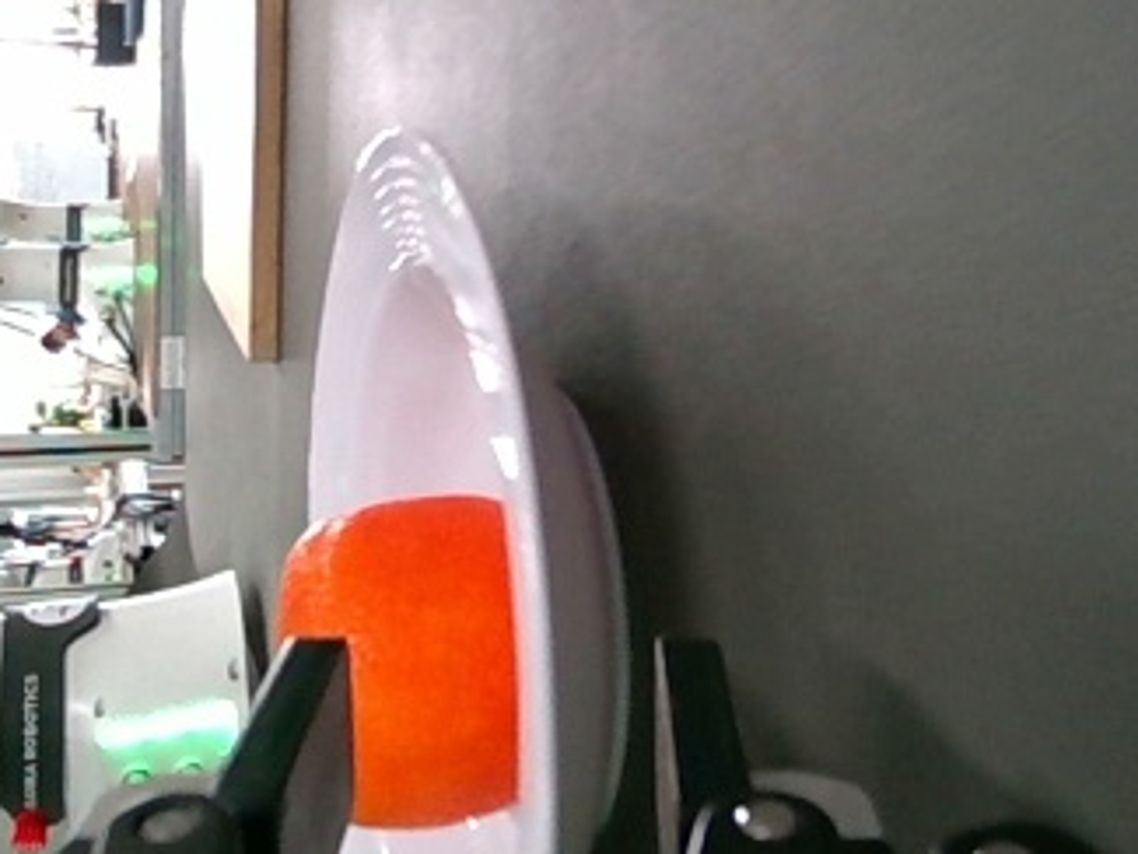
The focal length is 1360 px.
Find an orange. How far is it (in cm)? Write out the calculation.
Location: (404, 582)
Edge pixels: (386, 505), (414, 826)
Span in pixels = sqrt((414 - 386)^2 + (826 - 505)^2) = 322 px
Real span: about 6.2 cm
Distance = focal length * real span / span in pixels = 1360 * 6.2 / 322 = 26.2 cm
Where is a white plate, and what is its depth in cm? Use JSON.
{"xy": [428, 407], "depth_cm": 34.6}
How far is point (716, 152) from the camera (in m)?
0.229
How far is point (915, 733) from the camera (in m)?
0.173
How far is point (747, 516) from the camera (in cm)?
21.7
